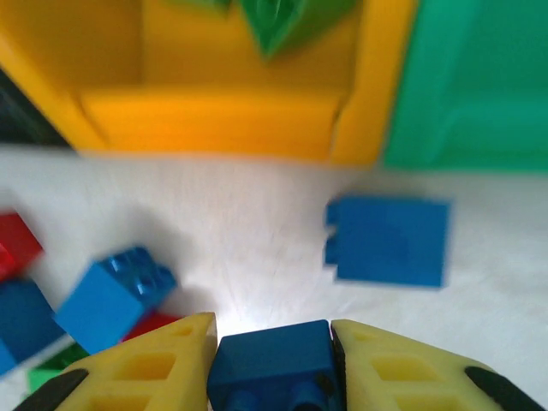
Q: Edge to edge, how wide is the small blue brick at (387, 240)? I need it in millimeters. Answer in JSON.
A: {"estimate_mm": 39}
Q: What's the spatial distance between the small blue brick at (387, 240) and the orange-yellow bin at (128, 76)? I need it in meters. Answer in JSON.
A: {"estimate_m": 0.133}
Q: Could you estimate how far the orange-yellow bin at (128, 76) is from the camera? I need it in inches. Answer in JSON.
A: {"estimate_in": 6.0}
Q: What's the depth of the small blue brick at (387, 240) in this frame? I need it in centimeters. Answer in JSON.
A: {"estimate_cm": 12.0}
